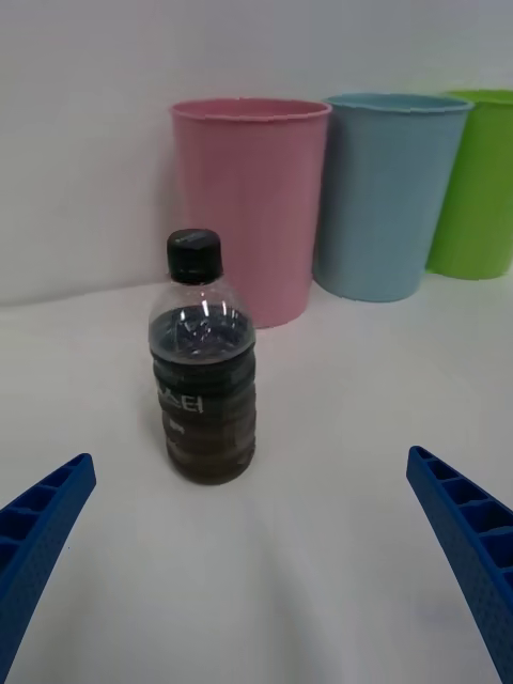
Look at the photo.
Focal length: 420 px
Point (311, 232) appears at a camera distance of 46.2 cm.
The depth of point (338, 428) is 35.7 cm.
The distance between the lens and point (171, 608) is 23.8 cm.
The distance from point (429, 584) to point (338, 428) is 13.6 cm.
